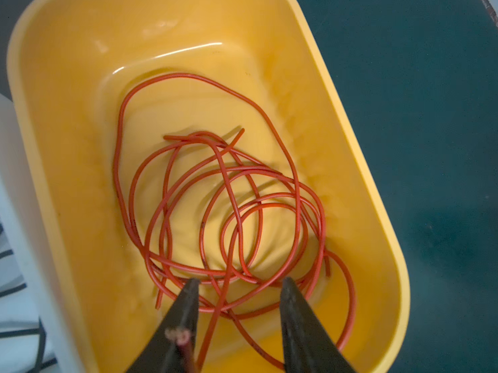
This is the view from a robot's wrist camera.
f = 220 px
**Question:** Compute the displacement from the fingertips to the yellow tub near (60, 93) in the end-effector frame.
**Answer:** 10.5 cm left, 6.3 cm up, 7.9 cm forward

